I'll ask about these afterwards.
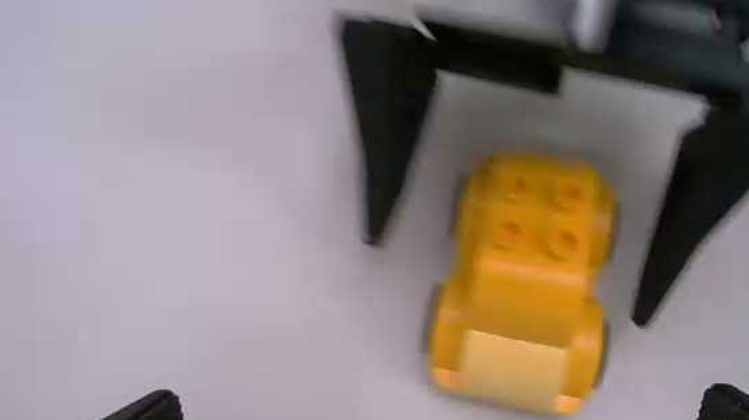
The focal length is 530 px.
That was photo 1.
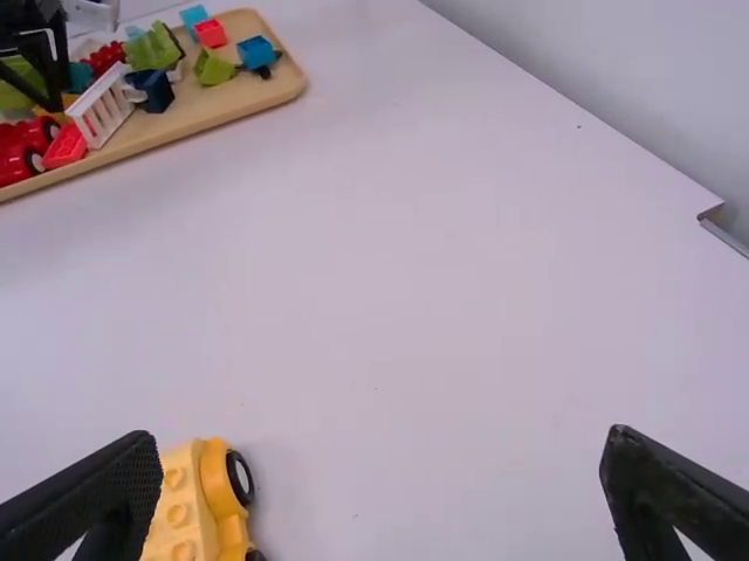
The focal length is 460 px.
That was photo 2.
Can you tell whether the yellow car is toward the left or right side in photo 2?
Left
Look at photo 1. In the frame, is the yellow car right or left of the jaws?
Right
